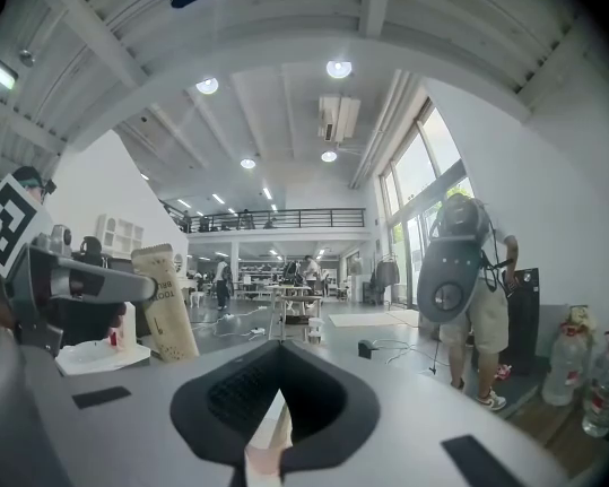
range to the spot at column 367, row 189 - 5.57m
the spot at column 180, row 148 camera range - 4.79m
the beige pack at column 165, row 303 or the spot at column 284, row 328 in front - the beige pack at column 165, row 303
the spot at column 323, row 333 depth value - 2.33m
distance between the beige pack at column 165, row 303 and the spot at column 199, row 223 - 7.27m
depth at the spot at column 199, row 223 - 6.12m
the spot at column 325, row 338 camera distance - 2.15m
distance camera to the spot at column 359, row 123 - 4.19m
